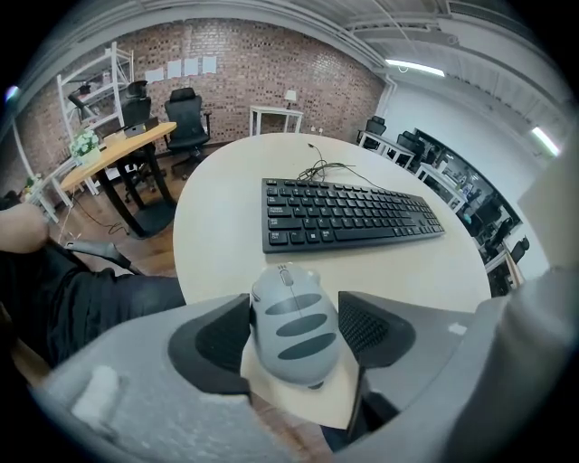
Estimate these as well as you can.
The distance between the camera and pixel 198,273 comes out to 0.120 m.
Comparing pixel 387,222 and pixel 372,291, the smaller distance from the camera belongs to pixel 372,291.
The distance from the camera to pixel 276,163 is 0.312 m.
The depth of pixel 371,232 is 0.178 m.
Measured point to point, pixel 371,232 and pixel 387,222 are 0.049 m apart.
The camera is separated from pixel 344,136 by 3.315 m.
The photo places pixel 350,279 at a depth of 0.145 m.
